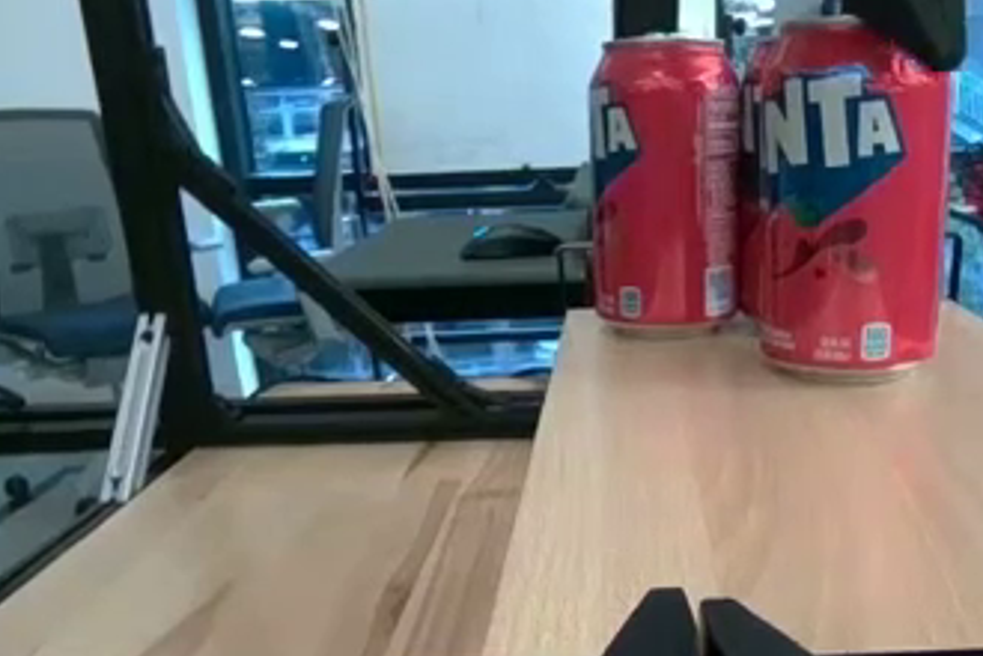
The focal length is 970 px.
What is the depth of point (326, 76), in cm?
353.9
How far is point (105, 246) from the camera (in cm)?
278.7
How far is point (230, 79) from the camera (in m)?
3.593
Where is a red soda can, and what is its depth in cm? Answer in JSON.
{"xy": [668, 79], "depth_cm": 36.9}
